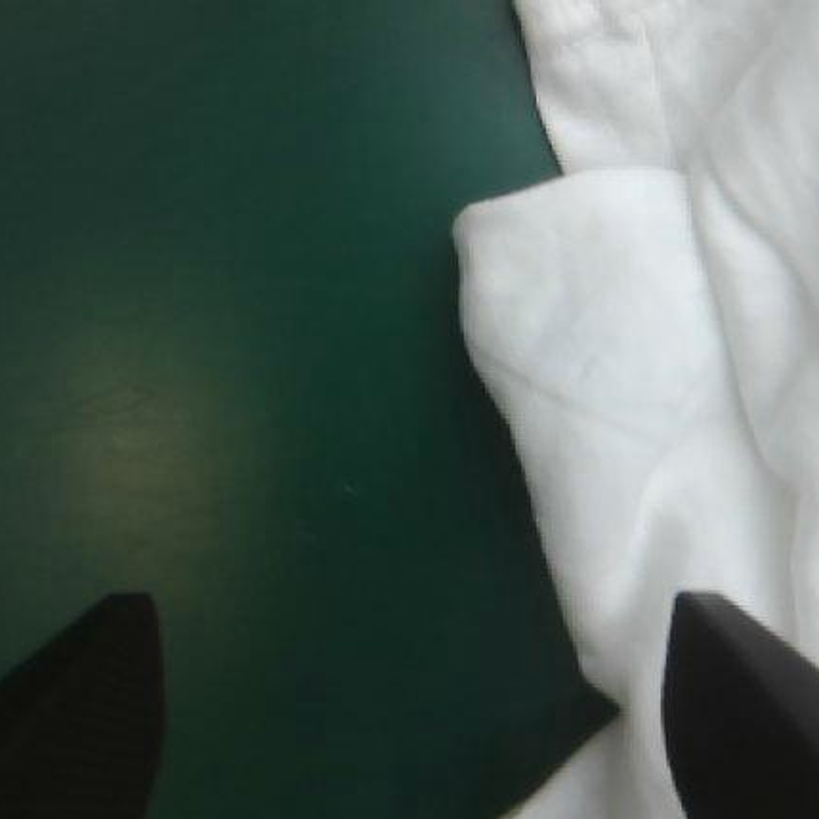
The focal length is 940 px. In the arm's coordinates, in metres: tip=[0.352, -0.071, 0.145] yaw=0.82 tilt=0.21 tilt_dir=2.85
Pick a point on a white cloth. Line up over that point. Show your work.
White cloth: pixel (747, 333)
Where the gripper would land: (450, 511)
Gap right in the image: about 0.051 m
Gap up in the image: about 0.036 m
Image right, in the arm's axes = (cos(yaw), sin(yaw)) = (cos(0.82), sin(0.82)) = (0.682, 0.731)
Image up, in the arm's axes = (-sin(yaw), cos(yaw)) = (-0.731, 0.682)
Move = gap right * image right + gap up * image up = 0.051 * (0.682, 0.731) + 0.036 * (-0.731, 0.682) = (0.008, 0.062) m
Goal = tip + move = (0.352, -0.071) + (0.008, 0.062) = (0.360, -0.009) m
Length of the move = sqrt(0.008^2 + 0.062^2) = 0.063 m
Lined up before the move (within 0.02 m)? 0.063 >= 0.02, so no
